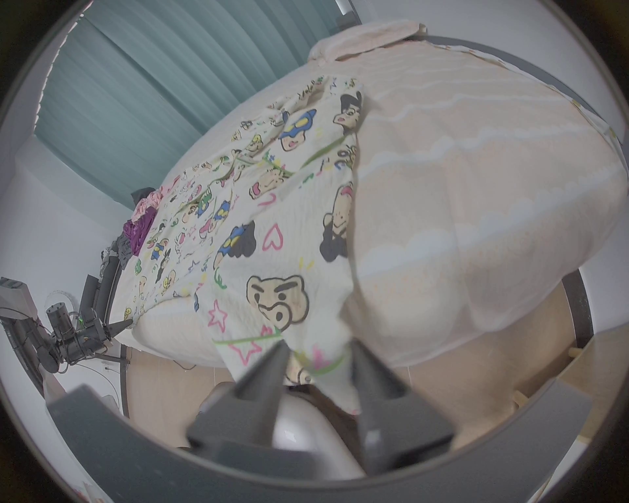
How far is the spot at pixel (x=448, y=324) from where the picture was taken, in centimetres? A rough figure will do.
Around 7 cm.
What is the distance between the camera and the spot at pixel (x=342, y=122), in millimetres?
Looks like 139 mm.
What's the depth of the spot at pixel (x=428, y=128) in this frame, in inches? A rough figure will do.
I'd estimate 5 in.
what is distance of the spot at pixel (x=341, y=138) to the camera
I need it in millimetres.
Its depth is about 137 mm.
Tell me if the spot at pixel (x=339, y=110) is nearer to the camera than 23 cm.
Yes
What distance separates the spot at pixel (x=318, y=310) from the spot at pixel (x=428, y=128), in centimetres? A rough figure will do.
Close to 18 cm.
